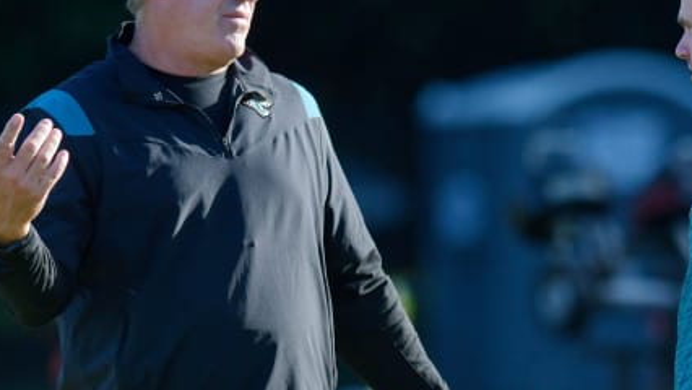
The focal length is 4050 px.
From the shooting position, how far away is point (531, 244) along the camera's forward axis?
31.2 metres

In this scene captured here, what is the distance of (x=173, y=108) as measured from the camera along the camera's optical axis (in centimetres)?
901

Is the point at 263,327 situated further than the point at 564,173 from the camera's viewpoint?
No

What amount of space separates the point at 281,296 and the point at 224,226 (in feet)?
0.79

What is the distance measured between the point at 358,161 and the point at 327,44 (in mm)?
2031

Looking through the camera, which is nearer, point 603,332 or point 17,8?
point 603,332

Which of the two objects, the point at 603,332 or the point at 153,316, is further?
the point at 603,332

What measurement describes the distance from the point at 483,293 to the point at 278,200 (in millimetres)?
23590

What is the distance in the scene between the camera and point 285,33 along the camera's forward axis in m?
39.3

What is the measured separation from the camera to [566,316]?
23.2 m

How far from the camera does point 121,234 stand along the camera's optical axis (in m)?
8.68

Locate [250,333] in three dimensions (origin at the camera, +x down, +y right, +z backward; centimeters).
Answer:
(30, -21, -881)

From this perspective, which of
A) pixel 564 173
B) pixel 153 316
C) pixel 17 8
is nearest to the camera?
pixel 153 316

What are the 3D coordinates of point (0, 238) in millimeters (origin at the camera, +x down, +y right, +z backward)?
(87, -695, -8179)

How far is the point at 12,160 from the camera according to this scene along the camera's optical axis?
8114 millimetres

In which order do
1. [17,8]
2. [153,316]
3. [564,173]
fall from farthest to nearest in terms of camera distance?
[17,8]
[564,173]
[153,316]

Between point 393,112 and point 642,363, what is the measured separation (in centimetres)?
1077

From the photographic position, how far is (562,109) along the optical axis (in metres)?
31.8

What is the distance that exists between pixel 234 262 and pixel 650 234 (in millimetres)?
13613

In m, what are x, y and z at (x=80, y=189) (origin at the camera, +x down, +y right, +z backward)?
(-0.01, -0.57, -8.70)

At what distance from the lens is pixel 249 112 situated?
918cm

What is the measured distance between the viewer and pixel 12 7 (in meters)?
37.4

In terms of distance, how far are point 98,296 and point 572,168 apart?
843 inches
